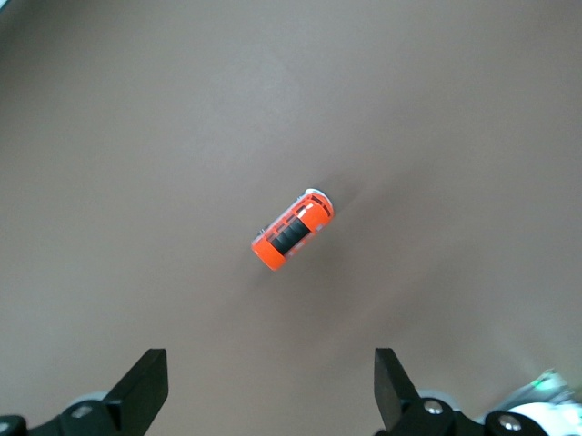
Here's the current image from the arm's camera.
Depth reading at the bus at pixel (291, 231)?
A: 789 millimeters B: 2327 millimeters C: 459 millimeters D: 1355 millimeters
C: 459 millimeters

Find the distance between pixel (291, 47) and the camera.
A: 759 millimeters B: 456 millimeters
B: 456 millimeters

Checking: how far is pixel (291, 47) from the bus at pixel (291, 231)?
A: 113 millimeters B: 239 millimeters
B: 239 millimeters

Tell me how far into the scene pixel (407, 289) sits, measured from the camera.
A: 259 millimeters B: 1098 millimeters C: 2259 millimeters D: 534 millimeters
D: 534 millimeters

